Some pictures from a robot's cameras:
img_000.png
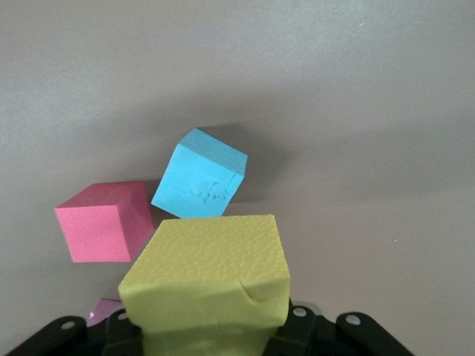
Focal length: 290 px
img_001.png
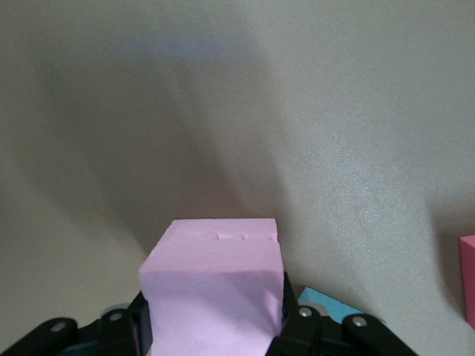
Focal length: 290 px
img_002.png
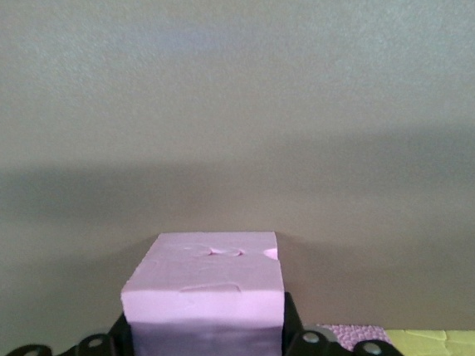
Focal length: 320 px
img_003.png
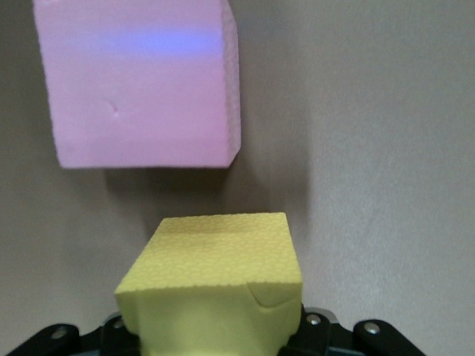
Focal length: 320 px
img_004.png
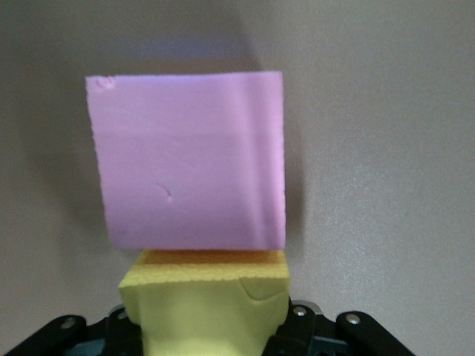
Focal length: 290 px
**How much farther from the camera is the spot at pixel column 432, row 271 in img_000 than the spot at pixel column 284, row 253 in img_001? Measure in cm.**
14cm

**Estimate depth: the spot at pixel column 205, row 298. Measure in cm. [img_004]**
10cm

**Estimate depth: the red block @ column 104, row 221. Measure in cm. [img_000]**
26cm

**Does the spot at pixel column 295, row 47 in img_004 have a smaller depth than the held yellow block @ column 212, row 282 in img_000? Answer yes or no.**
No

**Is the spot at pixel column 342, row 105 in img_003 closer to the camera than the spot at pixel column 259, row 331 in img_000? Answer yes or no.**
No

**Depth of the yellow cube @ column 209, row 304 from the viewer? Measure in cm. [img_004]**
10cm

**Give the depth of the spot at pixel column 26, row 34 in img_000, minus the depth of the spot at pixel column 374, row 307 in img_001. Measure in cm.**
8cm

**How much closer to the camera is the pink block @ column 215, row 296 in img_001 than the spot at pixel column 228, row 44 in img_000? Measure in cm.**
12cm

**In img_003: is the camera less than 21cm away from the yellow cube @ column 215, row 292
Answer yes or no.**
Yes

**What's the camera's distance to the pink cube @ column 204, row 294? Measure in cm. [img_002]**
12cm

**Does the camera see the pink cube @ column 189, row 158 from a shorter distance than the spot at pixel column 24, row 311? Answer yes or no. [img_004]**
Yes

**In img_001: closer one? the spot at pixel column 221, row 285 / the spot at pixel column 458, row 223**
The spot at pixel column 221, row 285

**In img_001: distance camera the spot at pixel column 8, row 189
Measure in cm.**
18cm

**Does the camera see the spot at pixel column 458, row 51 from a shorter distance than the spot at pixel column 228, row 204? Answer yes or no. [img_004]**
No

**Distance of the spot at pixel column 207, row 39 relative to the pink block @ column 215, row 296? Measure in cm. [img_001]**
13cm

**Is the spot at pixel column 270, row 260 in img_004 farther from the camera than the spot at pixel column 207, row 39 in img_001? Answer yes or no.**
No

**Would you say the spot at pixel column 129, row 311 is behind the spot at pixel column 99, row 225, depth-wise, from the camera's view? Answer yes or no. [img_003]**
No

